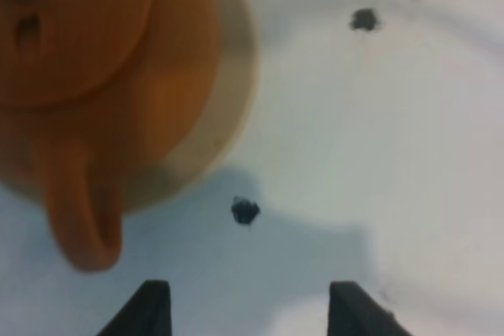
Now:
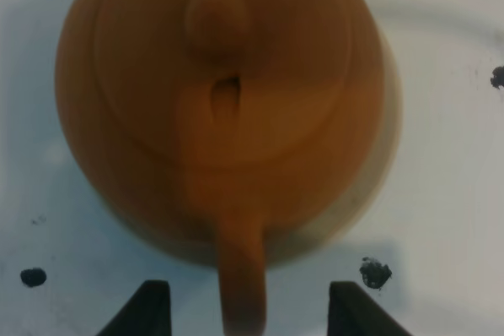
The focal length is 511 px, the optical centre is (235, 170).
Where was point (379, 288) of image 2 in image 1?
[249, 223]
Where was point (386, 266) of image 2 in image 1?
[254, 203]
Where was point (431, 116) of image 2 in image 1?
[295, 60]
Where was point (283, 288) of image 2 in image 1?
[159, 229]
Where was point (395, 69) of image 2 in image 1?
[261, 16]
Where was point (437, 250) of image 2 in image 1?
[302, 186]
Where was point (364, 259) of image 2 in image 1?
[234, 198]
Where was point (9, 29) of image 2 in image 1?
out of view
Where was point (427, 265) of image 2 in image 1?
[293, 200]
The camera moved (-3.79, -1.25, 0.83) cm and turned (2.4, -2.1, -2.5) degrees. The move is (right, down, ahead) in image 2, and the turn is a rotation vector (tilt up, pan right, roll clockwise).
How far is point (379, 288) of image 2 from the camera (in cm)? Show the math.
Match in image 1: (249, 223)
Lens distortion: small
With the camera's turn undone = (249, 223) rotated by (-2.4, 2.1, 2.5) degrees = (265, 246)
Disparity in x = 265 − 379 = -114 px
Pixels from centre = 265 − 235 = 30 px
Depth = (focal length × move right − pixels from centre × move ahead) / disparity = (511 × (-3.79) − 30 × 0.83) / (-114) = (-1936.69 − 24.9) / (-114) = -1961.59 / (-114) = 17.2 cm
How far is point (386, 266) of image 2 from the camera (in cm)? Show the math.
Match in image 1: (254, 203)
Lens distortion: small
With the camera's turn undone = (254, 203) rotated by (-2.4, 2.1, 2.5) degrees = (271, 226)
Disparity in x = 271 − 386 = -115 px
Pixels from centre = 271 − 235 = 36 px
Depth = (focal length × move right − pixels from centre × move ahead) / disparity = (511 × (-3.79) − 36 × 0.83) / (-115) = (-1936.69 − 29.88) / (-115) = -1966.57 / (-115) = 17.1 cm
